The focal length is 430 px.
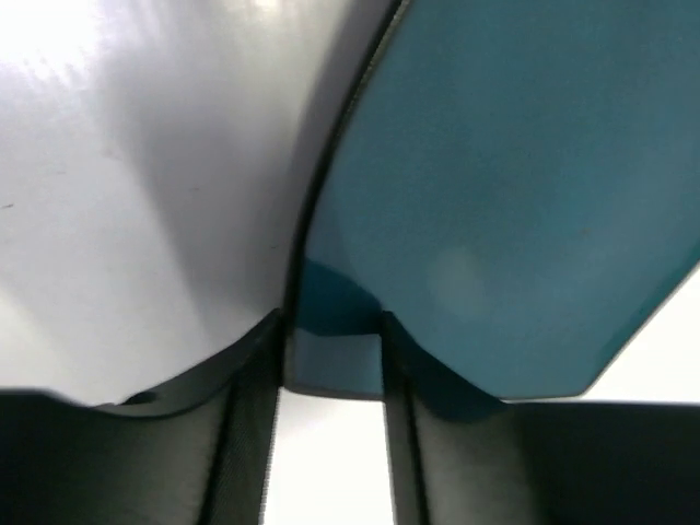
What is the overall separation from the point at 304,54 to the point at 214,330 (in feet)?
0.292

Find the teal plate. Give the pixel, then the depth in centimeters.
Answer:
(503, 197), 13.0 centimeters

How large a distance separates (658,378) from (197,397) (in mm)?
322

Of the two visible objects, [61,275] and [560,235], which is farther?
[560,235]

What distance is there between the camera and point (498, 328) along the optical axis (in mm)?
162

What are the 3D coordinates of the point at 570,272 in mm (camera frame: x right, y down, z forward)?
(84, 3, 160)

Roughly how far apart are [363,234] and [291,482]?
0.504ft

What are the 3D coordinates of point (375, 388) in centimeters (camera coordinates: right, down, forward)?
(1.0, 4.5, 15.5)

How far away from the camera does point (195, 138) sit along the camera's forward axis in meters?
0.105

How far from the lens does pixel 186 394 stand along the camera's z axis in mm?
76

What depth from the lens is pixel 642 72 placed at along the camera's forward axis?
0.120m

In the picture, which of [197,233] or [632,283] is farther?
[632,283]

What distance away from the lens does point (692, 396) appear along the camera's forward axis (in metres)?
0.328

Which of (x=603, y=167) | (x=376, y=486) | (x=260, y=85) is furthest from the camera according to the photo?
(x=376, y=486)

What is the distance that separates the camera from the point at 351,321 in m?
0.132

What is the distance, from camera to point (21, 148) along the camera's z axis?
95mm

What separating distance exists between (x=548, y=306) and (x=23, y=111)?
6.81 inches

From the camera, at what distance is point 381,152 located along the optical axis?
107 millimetres
